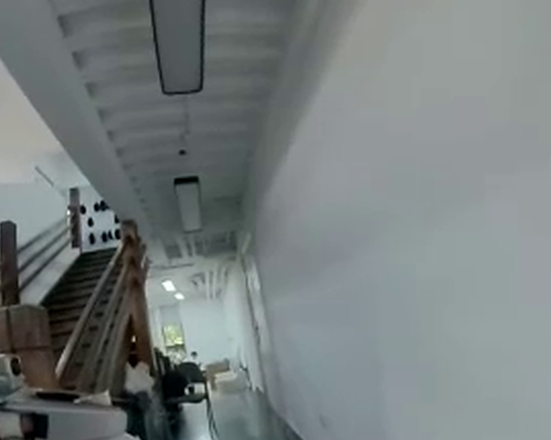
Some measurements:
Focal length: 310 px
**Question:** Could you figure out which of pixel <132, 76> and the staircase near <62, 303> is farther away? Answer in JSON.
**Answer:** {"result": "staircase near <62, 303>"}

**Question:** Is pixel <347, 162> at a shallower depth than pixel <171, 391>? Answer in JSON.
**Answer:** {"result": true}

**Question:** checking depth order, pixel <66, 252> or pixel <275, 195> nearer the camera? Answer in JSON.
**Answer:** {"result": "pixel <275, 195>"}

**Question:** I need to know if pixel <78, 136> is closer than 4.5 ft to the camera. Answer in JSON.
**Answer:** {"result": false}

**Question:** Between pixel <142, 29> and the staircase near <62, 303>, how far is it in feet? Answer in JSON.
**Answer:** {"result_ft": 10.8}

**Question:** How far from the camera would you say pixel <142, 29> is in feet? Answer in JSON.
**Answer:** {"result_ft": 5.1}

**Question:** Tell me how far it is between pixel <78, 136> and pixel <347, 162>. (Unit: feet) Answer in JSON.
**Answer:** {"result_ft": 5.4}

